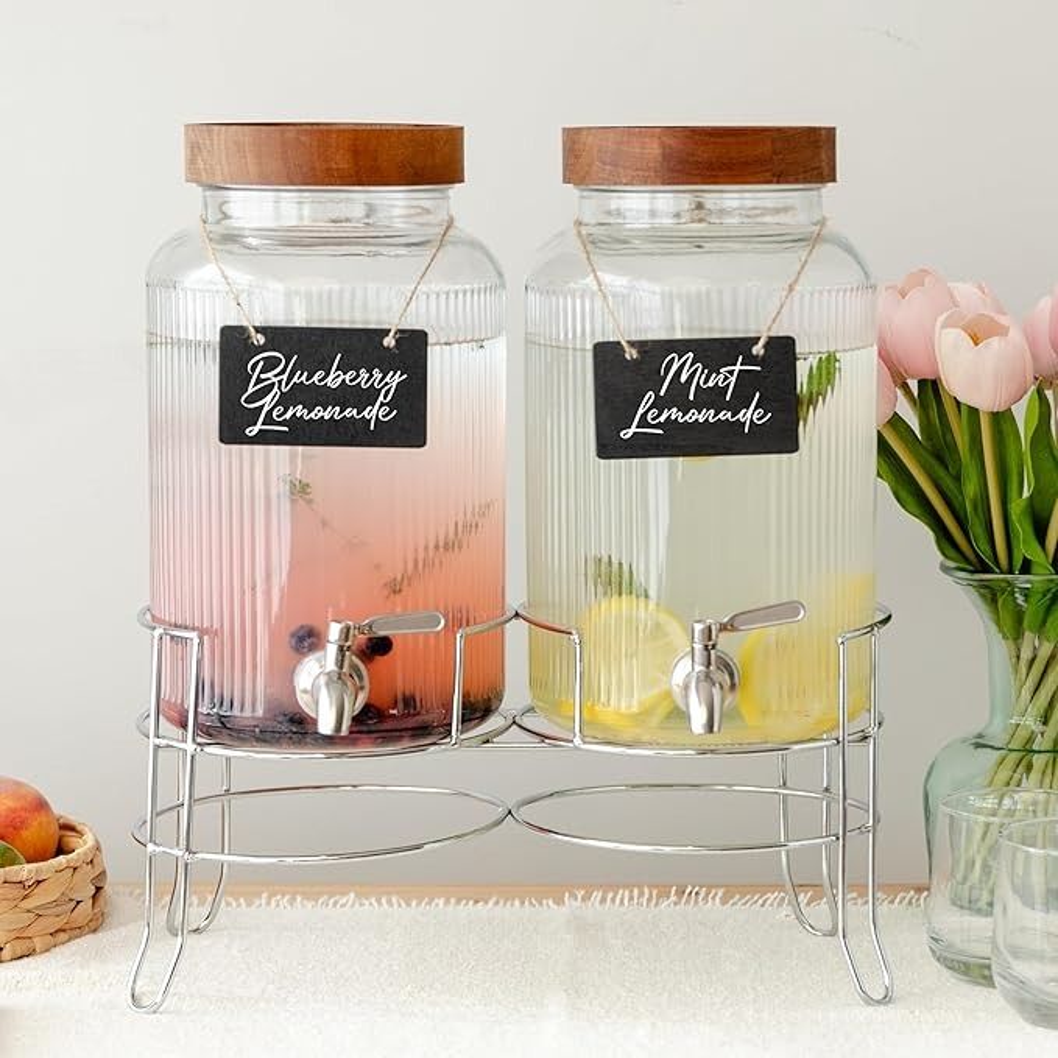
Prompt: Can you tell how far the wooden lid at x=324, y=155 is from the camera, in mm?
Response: The wooden lid at x=324, y=155 sits about 1329 mm away.

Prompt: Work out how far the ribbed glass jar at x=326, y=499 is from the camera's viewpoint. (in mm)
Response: 1346 mm from the camera.

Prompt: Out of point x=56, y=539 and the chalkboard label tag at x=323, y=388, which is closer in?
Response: It looks like the chalkboard label tag at x=323, y=388 is nearer.

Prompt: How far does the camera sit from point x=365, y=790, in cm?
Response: It's about 163.3 cm away.

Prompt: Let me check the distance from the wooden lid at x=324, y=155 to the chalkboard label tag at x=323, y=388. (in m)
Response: They're about 0.111 m apart.

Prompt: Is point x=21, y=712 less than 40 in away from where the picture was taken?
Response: no

